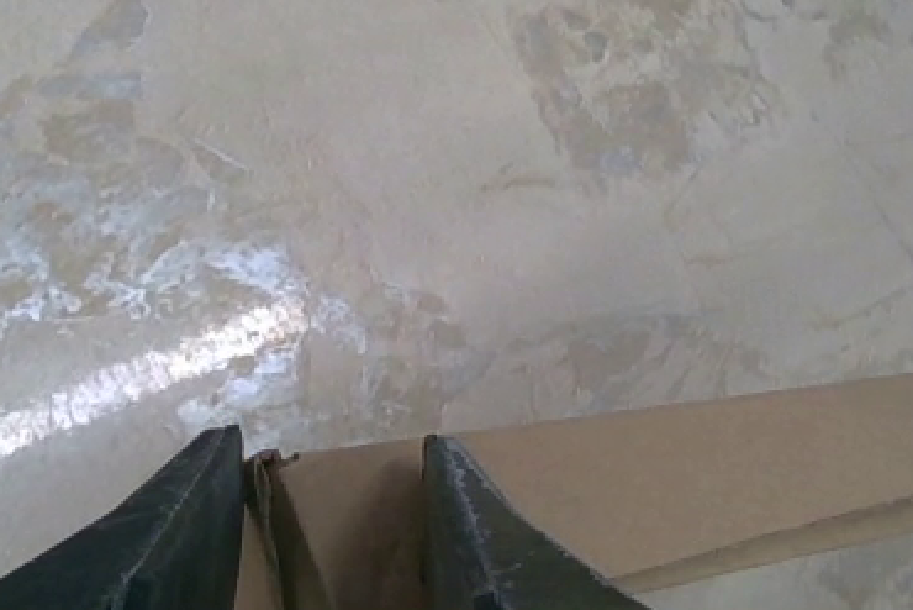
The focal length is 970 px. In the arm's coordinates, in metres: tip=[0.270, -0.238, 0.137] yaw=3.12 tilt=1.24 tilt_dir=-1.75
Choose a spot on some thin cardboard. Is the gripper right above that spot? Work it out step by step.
Thin cardboard: at (667, 495)
Spot straight below the gripper: (322, 462)
Offset right in the picture ≈ 0.063 m
Offset up in the picture ≈ -0.002 m
Picture right, in the arm's axes = (cos(yaw), sin(yaw)) = (cos(3.12), sin(3.12)) = (-1.000, 0.022)
Picture up, in the arm's axes = (-sin(yaw), cos(yaw)) = (-0.022, -1.000)
Move = offset right × picture right + offset up × picture up = 0.063 × (-1.000, 0.022) + (-0.002) × (-0.022, -1.000) = (-0.063, 0.003) m
New position = tip + move = (0.270, -0.238) + (-0.063, 0.003) = (0.207, -0.235) m
Distance to move = √((-0.063)² + 0.003²) = 0.063 m
Lined up (within 0.02 m)? 0.063 ≥ 0.02, so no
